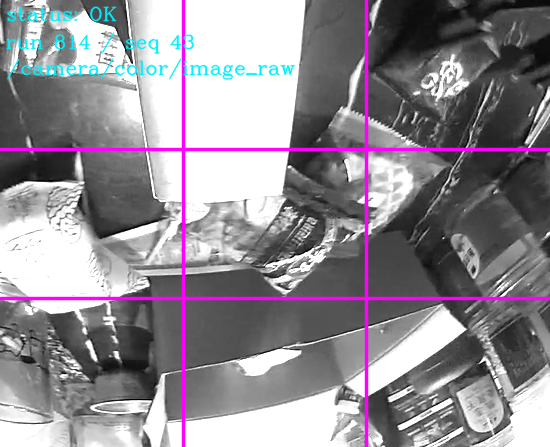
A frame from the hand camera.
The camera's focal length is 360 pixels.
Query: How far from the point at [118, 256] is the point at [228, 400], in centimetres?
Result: 28.5 cm.
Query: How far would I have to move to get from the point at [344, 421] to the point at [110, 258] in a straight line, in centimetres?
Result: 60.1 cm.
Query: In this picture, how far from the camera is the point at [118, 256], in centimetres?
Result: 22.4 cm.
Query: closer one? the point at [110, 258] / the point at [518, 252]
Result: The point at [110, 258].
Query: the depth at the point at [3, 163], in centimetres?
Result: 15.6 cm.
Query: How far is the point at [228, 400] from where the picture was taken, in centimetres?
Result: 42.0 cm.
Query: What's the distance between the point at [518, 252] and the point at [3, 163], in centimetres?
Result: 42.1 cm.
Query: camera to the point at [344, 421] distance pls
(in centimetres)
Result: 62.5 cm.
